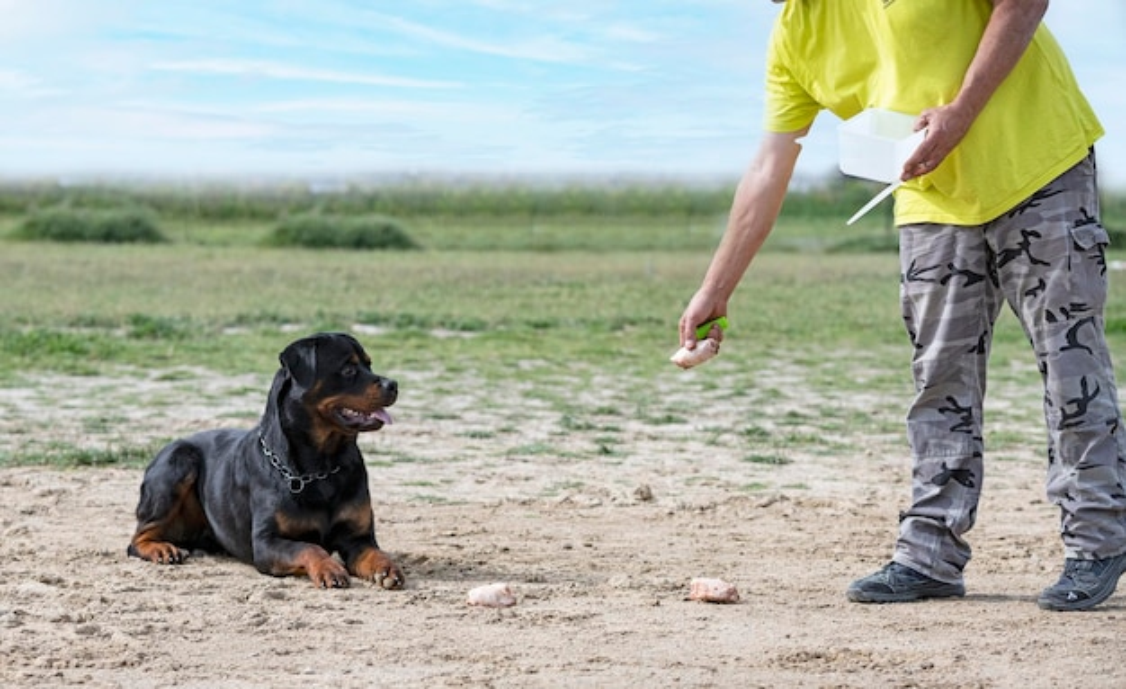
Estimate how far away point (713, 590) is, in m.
5.699
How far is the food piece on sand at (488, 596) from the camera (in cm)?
564.5
